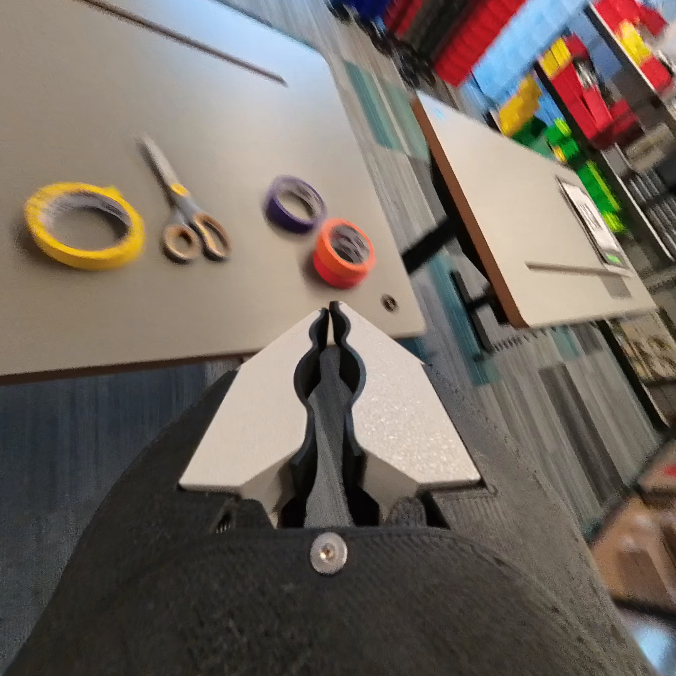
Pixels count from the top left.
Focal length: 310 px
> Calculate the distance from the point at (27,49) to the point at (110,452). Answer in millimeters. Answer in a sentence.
The segment joining the point at (27,49) and the point at (110,452) has a length of 886 mm.
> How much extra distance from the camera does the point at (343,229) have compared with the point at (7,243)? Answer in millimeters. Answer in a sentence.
Taking the point at (7,243) as the reference, the point at (343,229) is farther away by 209 mm.
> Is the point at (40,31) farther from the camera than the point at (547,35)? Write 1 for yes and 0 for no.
0
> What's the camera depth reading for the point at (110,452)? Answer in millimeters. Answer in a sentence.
The picture puts the point at (110,452) at a depth of 879 mm.
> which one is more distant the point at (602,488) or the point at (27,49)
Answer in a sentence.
Comparing how far the point at (602,488) and the point at (27,49) are from the camera, the farther is the point at (602,488).
